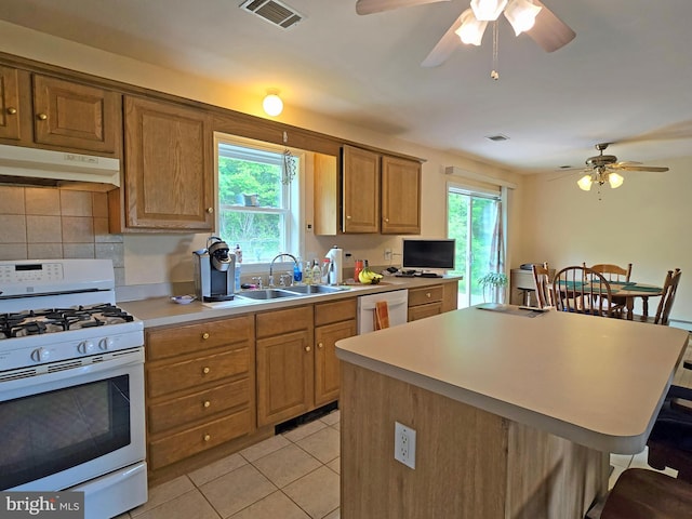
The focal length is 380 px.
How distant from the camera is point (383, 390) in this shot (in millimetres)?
1132

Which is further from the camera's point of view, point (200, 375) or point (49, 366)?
point (200, 375)

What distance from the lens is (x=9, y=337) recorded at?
56.3 inches

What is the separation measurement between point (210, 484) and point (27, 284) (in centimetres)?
136

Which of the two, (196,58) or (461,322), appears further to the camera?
(196,58)

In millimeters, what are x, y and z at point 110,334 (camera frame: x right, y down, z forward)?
(-1021, 326, 1638)

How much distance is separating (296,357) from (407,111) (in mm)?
2179

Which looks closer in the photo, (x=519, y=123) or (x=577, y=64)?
(x=577, y=64)

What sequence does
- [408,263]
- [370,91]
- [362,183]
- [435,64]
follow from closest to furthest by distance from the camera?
[435,64]
[370,91]
[362,183]
[408,263]

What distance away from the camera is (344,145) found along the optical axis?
3219mm

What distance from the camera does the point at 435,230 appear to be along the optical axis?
4.67 metres

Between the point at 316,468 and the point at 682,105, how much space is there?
12.6 feet

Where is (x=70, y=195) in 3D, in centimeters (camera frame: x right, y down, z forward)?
(-154, -36, 212)

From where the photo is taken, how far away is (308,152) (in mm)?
3301

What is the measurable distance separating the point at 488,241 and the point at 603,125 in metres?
2.63

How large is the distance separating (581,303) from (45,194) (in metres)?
4.07

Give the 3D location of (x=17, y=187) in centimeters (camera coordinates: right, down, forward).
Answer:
(-171, -38, 197)

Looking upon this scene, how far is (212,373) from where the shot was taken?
2.10m

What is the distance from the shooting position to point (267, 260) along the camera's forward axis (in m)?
3.15

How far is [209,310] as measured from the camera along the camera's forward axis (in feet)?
6.79

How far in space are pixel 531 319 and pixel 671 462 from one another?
27.3 inches

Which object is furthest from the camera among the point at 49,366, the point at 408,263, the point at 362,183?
the point at 408,263

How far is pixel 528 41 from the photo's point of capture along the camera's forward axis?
2059 millimetres
